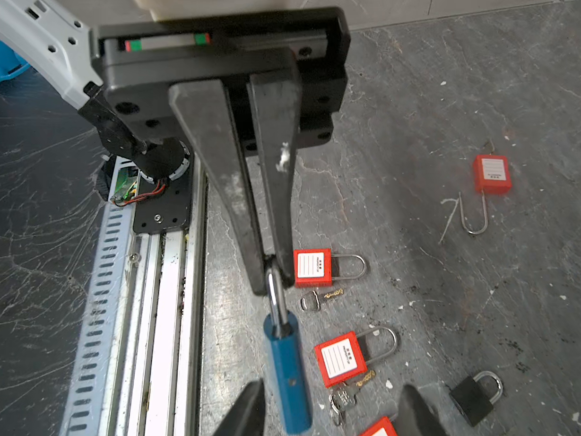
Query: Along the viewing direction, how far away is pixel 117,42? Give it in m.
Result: 0.132m
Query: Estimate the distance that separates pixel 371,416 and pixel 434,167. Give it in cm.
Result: 29.8cm
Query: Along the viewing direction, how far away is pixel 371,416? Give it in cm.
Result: 31.0cm
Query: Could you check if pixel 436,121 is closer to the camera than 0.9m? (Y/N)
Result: Y
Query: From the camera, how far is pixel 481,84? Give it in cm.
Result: 47.3cm
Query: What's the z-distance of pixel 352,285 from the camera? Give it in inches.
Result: 14.6in
